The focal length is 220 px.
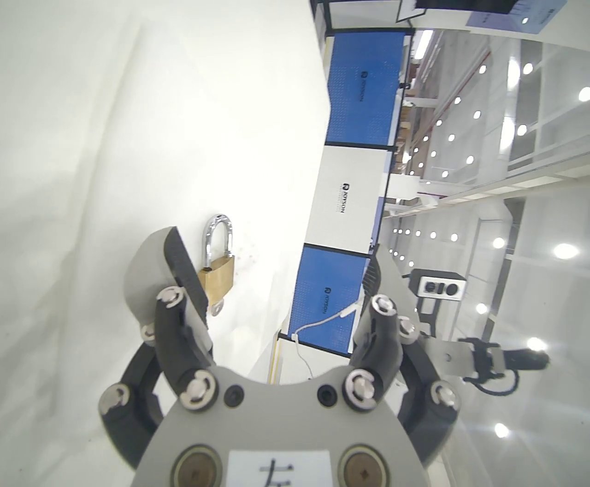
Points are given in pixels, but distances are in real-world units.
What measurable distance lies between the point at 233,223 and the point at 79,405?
6.43 inches

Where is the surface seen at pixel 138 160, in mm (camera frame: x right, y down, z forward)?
(-76, -42, 109)

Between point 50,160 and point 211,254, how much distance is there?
125 mm

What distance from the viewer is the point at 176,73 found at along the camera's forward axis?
117 mm

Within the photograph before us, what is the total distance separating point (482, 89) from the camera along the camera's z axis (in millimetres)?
4246

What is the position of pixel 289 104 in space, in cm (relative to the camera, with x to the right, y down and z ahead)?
(0.4, -18.7, 29.1)

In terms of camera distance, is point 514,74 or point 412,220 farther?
point 412,220

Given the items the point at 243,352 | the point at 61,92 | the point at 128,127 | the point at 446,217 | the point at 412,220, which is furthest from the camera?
the point at 412,220

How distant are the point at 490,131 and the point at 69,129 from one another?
6.100m

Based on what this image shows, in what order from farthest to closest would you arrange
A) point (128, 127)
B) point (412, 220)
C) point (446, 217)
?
1. point (412, 220)
2. point (446, 217)
3. point (128, 127)

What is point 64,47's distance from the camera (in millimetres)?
68

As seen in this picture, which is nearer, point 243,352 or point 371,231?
point 243,352

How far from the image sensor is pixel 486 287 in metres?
4.105

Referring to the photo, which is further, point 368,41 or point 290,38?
point 368,41

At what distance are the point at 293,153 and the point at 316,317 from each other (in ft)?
11.211

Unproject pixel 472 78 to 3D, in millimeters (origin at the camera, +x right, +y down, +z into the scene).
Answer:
(4206, -3747, 4548)

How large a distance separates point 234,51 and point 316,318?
3.623 metres

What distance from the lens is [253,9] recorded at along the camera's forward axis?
16.6cm

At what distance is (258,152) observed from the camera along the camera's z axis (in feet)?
0.772

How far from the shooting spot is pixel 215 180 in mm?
174

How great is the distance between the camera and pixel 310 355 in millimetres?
3667

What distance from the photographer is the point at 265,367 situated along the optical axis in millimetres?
3484

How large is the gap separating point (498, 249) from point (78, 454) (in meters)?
5.557
